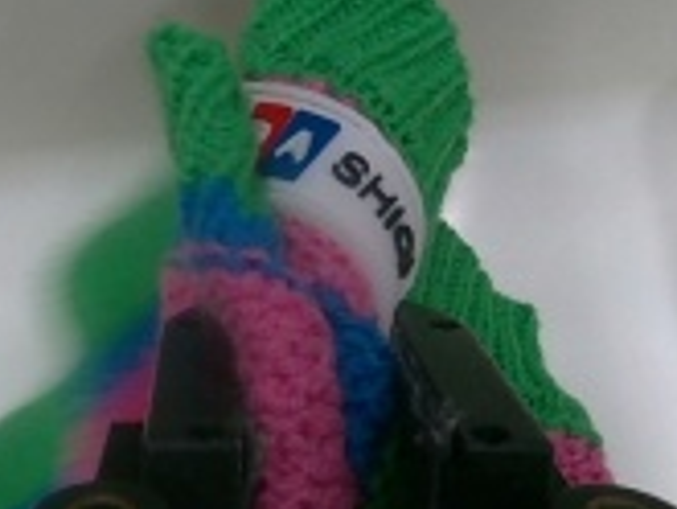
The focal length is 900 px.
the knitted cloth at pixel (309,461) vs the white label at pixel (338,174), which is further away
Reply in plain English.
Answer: Between the knitted cloth at pixel (309,461) and the white label at pixel (338,174), the more distant from the lens is the white label.
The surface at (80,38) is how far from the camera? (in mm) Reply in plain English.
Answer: The estimated depth of the surface at (80,38) from the camera is 148 mm.
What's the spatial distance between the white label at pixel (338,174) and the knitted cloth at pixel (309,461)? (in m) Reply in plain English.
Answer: The white label at pixel (338,174) and the knitted cloth at pixel (309,461) sit about 0.042 m from each other.
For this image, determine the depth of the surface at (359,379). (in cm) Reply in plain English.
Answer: The surface at (359,379) lies at roughly 9.3 cm from the camera.
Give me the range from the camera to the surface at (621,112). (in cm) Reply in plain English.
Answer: The depth of the surface at (621,112) is 21.0 cm.
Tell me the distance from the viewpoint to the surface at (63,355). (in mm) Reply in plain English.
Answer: Looking through the camera, the surface at (63,355) is about 172 mm away.
